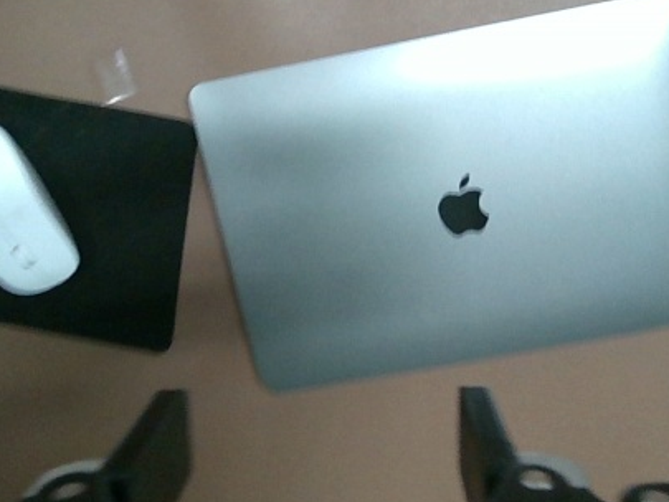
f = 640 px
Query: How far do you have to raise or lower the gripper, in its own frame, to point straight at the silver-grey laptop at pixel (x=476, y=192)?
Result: up 3.0 cm
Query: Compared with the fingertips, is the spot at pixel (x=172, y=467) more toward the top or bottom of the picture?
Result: bottom
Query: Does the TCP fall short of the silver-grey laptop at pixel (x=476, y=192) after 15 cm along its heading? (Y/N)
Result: Y
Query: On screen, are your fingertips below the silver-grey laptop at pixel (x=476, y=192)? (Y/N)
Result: Y
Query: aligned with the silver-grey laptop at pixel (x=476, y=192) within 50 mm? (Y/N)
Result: N
